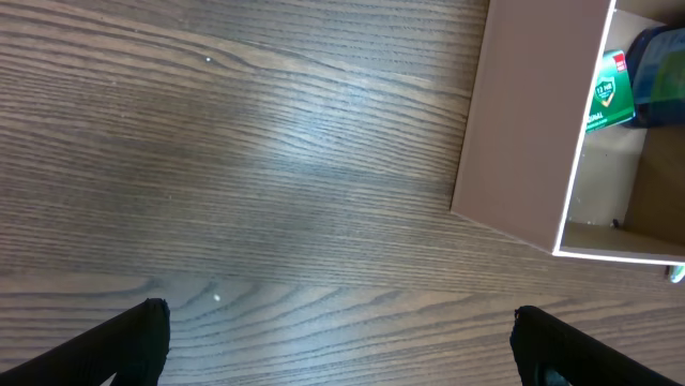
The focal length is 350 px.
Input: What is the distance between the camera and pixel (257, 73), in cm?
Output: 22.7 centimetres
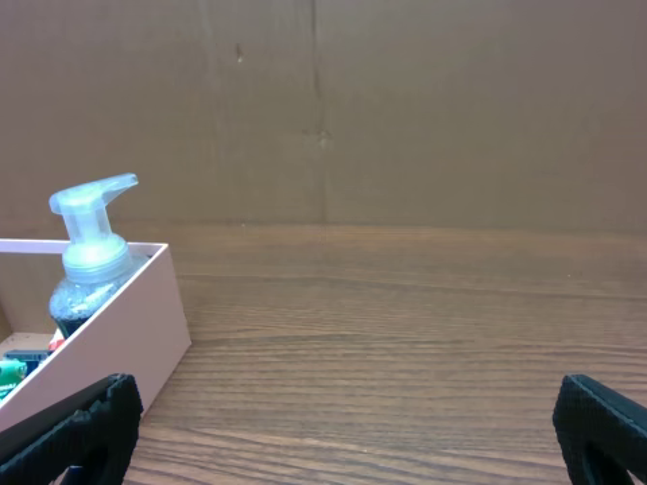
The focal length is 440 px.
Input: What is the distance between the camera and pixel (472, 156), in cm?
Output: 57.2 centimetres
